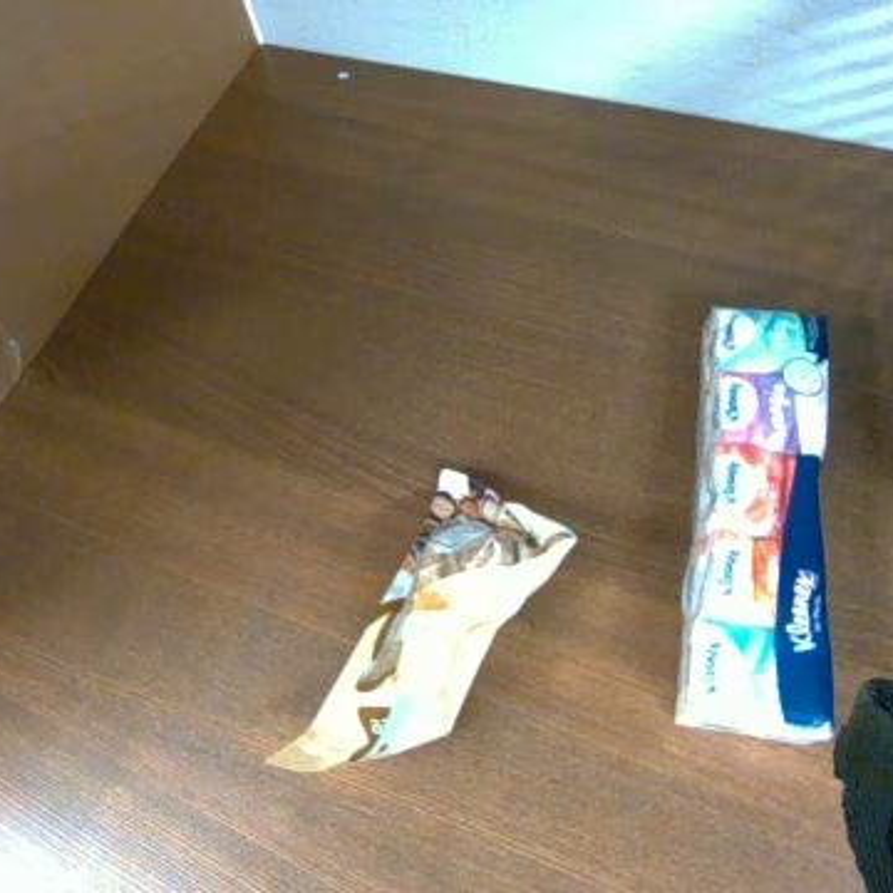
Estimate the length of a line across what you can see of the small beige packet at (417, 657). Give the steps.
Real span: about 17.5 cm
Opposite edges: (356, 760), (510, 505)
Apparent span = sqrt((510 - 356)^2 + (760 - 505)^2) = 298 px
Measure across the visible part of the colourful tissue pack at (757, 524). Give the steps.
Real span: about 6.8 cm
Opposite edges: (695, 524), (819, 524)
Apparent span = 819 - 695 = 124 px
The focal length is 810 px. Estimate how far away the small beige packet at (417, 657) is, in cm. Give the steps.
Depth = focal length * real span / apparent span = 810 * 17.5 / 298 = 47.6 cm
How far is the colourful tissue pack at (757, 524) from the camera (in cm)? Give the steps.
Depth = focal length * real span / apparent span = 810 * 6.8 / 124 = 44.4 cm
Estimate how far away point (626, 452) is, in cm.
55.9
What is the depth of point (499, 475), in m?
0.564
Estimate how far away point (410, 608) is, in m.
0.474
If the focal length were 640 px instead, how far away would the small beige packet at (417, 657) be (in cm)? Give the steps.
Depth = focal length * real span / apparent span = 640 * 17.5 / 298 = 37.6 cm
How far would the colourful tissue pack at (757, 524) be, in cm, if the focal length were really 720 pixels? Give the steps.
Depth = focal length * real span / apparent span = 720 * 6.8 / 124 = 39.5 cm
